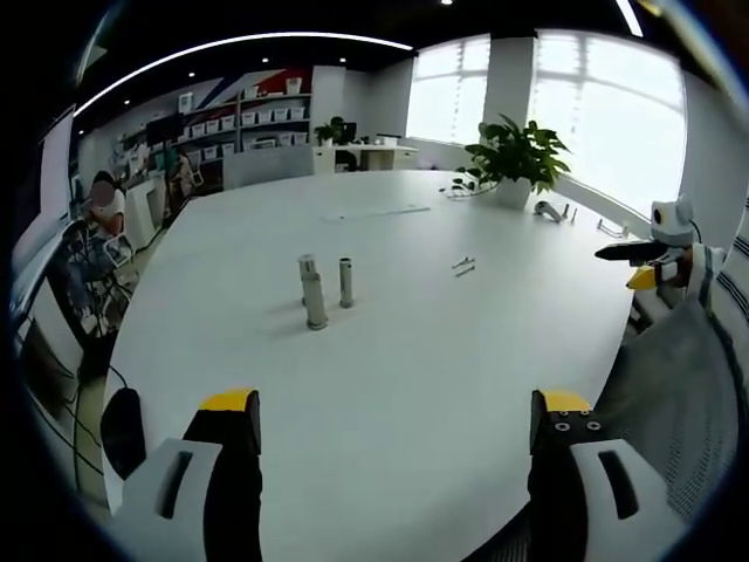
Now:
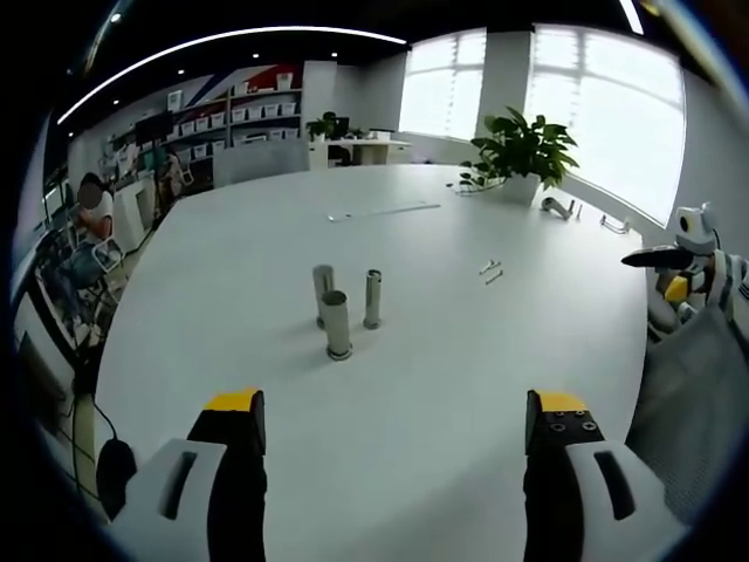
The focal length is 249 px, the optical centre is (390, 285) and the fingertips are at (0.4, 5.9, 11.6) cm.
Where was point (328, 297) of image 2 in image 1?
[306, 277]
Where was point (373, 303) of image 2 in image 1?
[347, 286]
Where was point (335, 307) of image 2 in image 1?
[310, 284]
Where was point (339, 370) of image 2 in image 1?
[315, 339]
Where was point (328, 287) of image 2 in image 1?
[310, 272]
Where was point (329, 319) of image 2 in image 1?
[306, 293]
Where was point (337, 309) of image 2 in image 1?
[312, 286]
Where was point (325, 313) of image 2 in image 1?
[303, 289]
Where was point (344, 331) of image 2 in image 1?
[319, 305]
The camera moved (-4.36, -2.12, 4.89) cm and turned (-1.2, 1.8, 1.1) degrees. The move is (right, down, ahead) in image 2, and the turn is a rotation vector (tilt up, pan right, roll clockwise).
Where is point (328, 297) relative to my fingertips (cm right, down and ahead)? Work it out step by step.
Same point in image 1: (306, 277)
Lens distortion: too large to triangulate
Estimated depth ≈ 18.7 cm
Right of the camera = (x − centre x) × depth / focal length = (328 − 390) × 18.7 / 249 = -4.7 cm
Down from the camera = (y − centre y) × depth / focal length = (297 − 285) × 18.7 / 249 = 0.9 cm
From the fingertips = (right, down, depth) − fingertips = (-4.7, 0.9, 18.7) − (0.4, 5.9, 11.6) = (-5.1, -5.0, 7.1) cm
Would the fingertips close on that exact spot? no
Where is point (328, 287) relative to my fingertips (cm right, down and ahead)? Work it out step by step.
Same point in image 1: (310, 272)
Lens distortion: too large to triangulate
Estimated depth ≈ 22.1 cm
Right of the camera = (x − centre x) × depth / focal length = (328 − 390) × 22.1 / 249 = -5.5 cm
Down from the camera = (y − centre y) × depth / focal length = (287 − 285) × 22.1 / 249 = 0.2 cm
From the fingertips = (right, down, depth) − fingertips = (-5.5, 0.2, 22.1) − (0.4, 5.9, 11.6) = (-5.9, -5.7, 10.5) cm
Would the fingertips close on that exact spot? no
